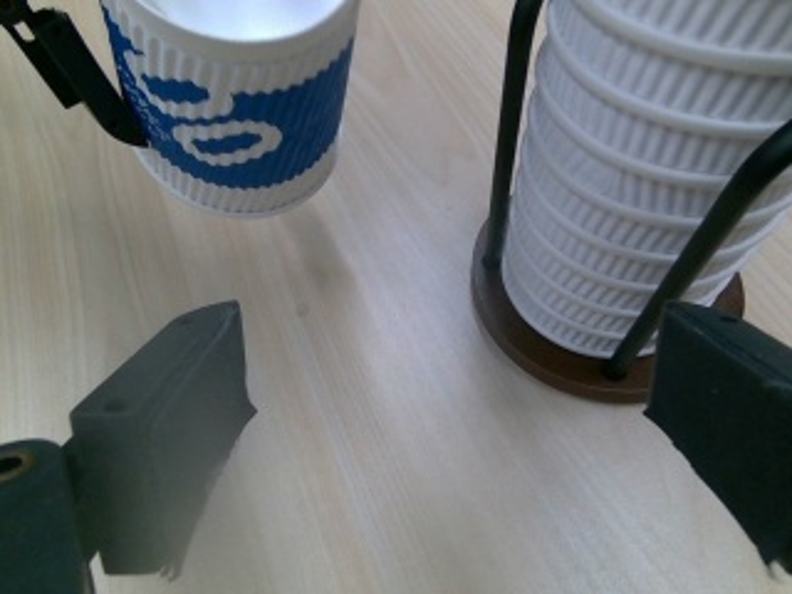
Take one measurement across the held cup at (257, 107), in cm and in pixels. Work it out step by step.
True span ≈ 5.9 cm
Endpoints: (129, 107), (342, 107)
Apparent span = 342 - 129 = 213 px
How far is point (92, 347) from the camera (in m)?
0.226
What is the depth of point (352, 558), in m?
0.180
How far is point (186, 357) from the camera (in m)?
0.077
